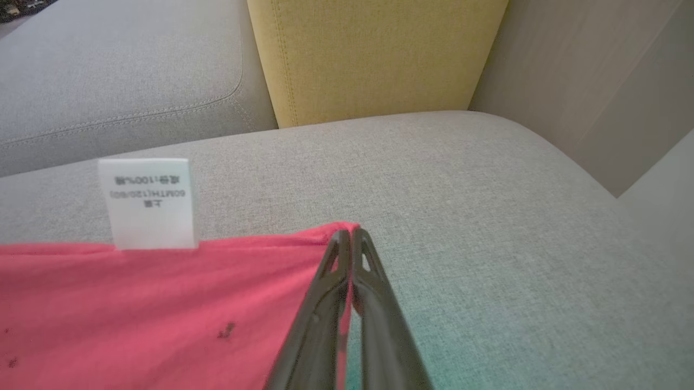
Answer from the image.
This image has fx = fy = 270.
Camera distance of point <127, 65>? About 14.8 inches
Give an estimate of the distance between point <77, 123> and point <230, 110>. About 7.5 inches
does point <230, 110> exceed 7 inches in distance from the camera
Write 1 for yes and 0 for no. 1
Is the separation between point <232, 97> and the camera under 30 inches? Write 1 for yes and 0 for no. 1
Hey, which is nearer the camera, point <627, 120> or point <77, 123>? Point <627, 120>
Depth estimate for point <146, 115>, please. About 13.7 inches
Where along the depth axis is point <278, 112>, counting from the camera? About 15.9 inches
